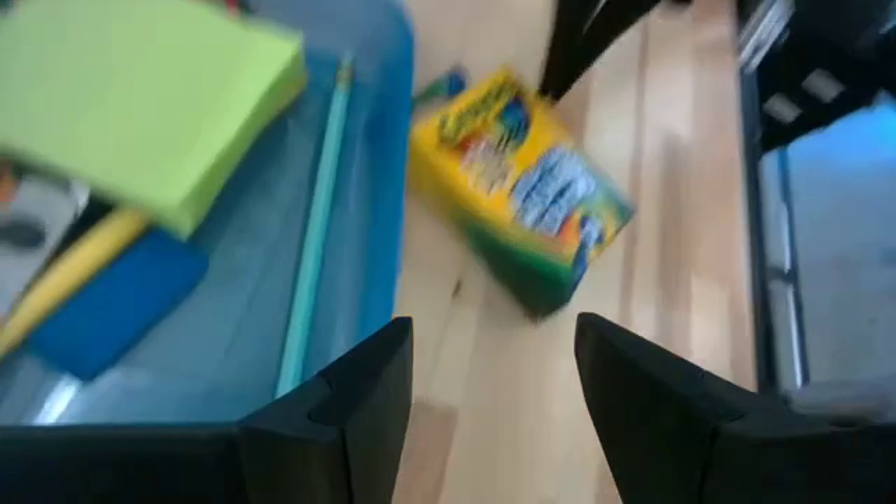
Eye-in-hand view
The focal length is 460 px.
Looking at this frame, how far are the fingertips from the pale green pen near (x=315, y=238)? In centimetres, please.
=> 10 cm
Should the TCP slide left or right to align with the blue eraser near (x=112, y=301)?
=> Left
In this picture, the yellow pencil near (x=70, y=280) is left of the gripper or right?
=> Left
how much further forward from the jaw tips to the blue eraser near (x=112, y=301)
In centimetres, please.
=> 3 cm
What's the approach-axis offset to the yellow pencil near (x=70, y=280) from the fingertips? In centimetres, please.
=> 3 cm
